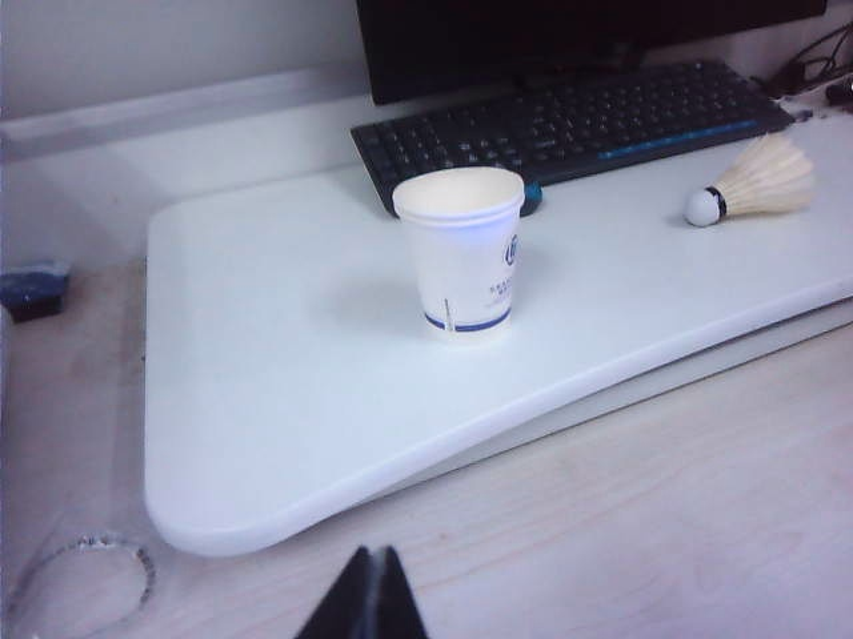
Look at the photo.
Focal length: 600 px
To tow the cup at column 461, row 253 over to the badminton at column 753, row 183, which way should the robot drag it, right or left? Right
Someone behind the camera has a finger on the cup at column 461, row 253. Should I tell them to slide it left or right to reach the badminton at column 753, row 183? Right
